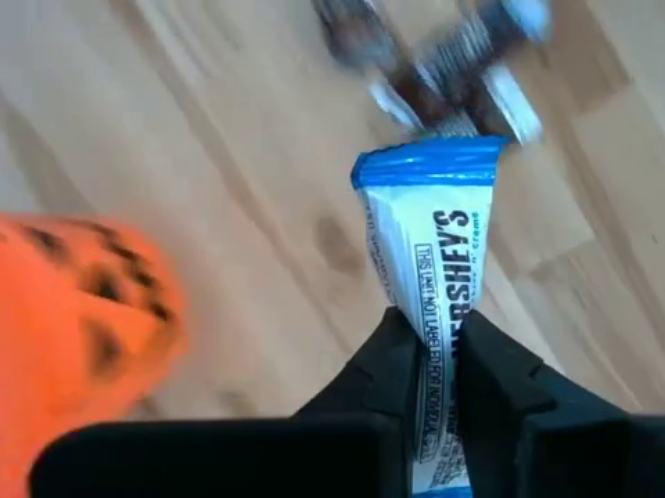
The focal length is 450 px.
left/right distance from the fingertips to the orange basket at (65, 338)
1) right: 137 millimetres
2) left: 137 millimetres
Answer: 2) left: 137 millimetres
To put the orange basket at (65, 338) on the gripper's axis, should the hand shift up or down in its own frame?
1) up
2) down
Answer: 2) down
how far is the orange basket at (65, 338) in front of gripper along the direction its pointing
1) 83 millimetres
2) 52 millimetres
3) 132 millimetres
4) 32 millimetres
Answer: 2) 52 millimetres
